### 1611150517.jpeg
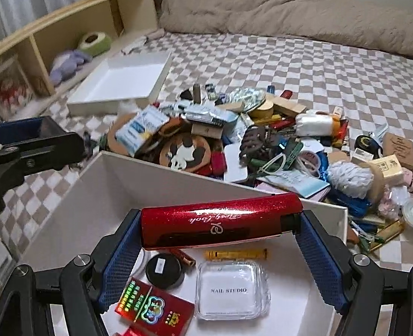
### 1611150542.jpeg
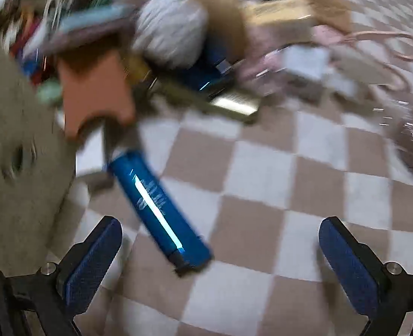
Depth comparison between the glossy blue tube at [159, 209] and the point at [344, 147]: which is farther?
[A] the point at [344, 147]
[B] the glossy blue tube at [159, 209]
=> A
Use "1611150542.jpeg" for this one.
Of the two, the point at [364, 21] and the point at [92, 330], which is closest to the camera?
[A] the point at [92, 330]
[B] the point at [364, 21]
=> A
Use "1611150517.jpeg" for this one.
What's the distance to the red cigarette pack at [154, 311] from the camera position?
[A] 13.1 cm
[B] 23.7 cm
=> B
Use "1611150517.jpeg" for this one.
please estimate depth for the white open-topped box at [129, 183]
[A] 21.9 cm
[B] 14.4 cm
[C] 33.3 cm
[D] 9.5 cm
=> C
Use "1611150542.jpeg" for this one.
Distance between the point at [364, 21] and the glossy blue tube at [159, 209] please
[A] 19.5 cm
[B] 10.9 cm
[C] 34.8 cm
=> C
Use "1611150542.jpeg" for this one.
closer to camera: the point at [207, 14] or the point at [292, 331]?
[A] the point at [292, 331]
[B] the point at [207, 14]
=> A
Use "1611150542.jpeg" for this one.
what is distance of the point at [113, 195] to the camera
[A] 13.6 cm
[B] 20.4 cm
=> A
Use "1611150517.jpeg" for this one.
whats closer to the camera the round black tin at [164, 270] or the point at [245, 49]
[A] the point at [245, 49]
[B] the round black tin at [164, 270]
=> B
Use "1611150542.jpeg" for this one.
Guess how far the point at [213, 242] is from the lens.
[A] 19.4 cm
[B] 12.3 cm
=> B
